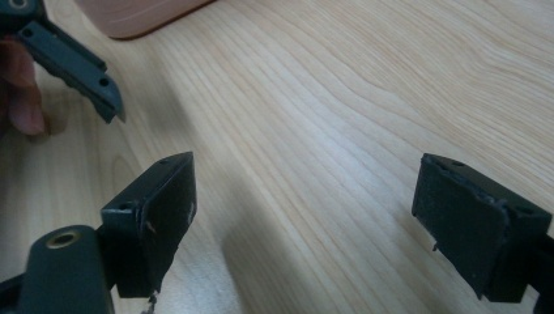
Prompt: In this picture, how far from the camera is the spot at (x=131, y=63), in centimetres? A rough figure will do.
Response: 18

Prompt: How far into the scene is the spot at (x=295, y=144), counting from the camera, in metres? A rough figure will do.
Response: 0.13

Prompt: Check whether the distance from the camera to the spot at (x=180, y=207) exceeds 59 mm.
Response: yep

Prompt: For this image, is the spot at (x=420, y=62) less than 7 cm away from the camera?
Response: nope

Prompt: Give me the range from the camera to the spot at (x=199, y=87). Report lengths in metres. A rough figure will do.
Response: 0.16

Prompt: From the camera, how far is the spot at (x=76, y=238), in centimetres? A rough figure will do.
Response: 6

